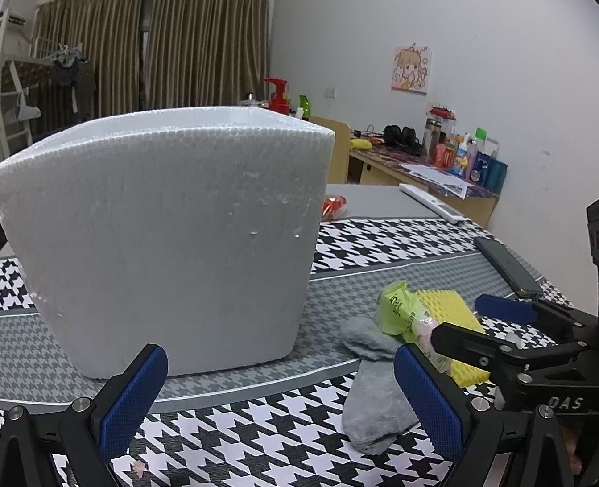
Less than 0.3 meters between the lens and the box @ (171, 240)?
yes
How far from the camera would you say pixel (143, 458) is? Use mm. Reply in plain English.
Pixel (143, 458) is at a depth of 107 millimeters.
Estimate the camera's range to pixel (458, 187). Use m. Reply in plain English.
The camera sees pixel (458, 187) at a depth of 0.837 meters.
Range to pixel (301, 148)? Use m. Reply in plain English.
Pixel (301, 148) appears at a camera distance of 0.114 meters.
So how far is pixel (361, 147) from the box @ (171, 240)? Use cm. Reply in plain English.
The box @ (171, 240) lies at a distance from pixel (361, 147) of about 111.6 centimeters.
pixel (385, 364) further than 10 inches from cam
no
